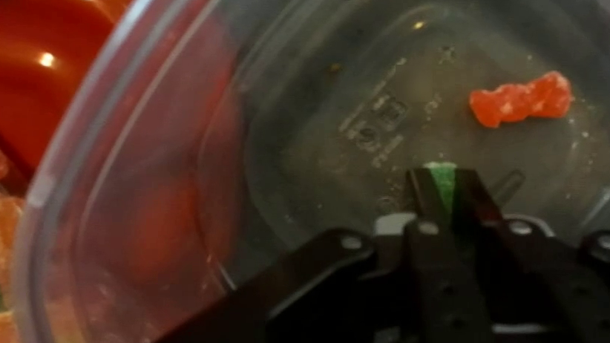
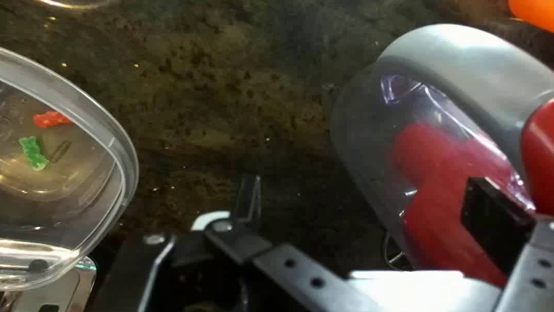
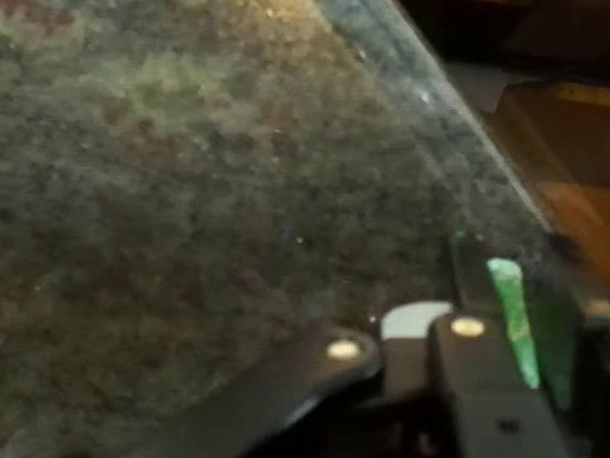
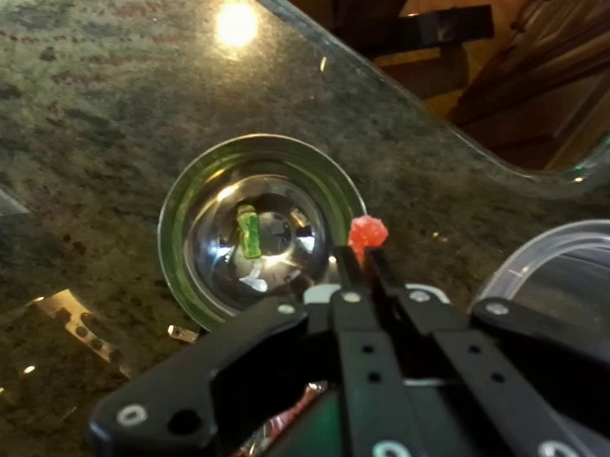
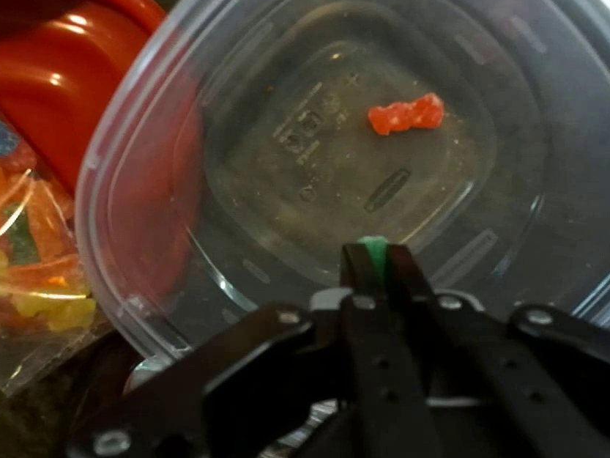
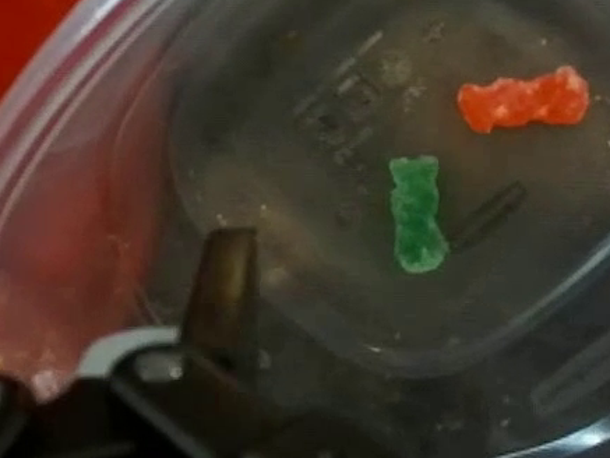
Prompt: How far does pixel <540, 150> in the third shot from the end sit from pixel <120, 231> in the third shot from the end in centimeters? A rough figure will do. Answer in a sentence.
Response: Pixel <540, 150> in the third shot from the end lies at a distance from pixel <120, 231> in the third shot from the end of about 40 cm.

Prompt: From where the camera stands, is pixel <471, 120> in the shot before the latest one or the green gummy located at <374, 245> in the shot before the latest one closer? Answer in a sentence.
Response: Comparing pixel <471, 120> in the shot before the latest one and the green gummy located at <374, 245> in the shot before the latest one, the smaller distance from the camera belongs to the green gummy located at <374, 245> in the shot before the latest one.

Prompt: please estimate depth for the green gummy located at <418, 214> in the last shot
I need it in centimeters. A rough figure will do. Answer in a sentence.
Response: The camera depth at the green gummy located at <418, 214> in the last shot is 25 cm.

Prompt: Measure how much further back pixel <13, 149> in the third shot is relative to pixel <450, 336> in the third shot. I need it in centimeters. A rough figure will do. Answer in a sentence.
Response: Relative to the camera, pixel <13, 149> in the third shot is deeper than pixel <450, 336> in the third shot by 6 cm.

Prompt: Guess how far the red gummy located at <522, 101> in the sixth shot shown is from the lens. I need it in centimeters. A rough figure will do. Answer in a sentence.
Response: The depth of the red gummy located at <522, 101> in the sixth shot shown is 24 cm.

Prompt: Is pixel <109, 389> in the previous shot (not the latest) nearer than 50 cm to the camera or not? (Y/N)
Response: Y

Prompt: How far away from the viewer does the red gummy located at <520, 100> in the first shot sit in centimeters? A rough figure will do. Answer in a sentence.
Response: Along the camera's viewing axis, the red gummy located at <520, 100> in the first shot is 16 cm out.

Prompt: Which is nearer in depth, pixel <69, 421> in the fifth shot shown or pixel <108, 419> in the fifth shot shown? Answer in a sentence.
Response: Of pixel <69, 421> in the fifth shot shown and pixel <108, 419> in the fifth shot shown, the one in front from the camera's view is pixel <108, 419> in the fifth shot shown.

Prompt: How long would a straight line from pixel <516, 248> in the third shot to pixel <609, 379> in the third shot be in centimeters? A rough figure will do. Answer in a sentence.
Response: A straight line from pixel <516, 248> in the third shot to pixel <609, 379> in the third shot would be 6 cm long.

